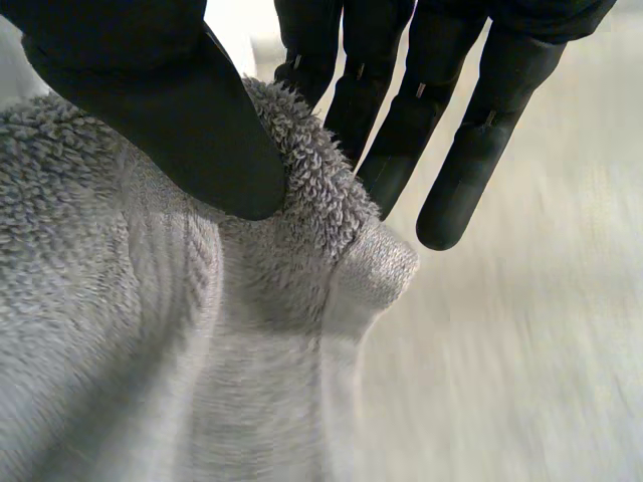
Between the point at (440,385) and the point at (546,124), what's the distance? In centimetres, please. 48.7 centimetres
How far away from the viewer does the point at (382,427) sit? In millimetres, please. 521 millimetres
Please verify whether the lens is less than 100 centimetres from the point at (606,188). Yes
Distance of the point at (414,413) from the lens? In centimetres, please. 52.2 centimetres
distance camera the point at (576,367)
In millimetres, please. 515 millimetres
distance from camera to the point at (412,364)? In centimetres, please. 55.0 centimetres
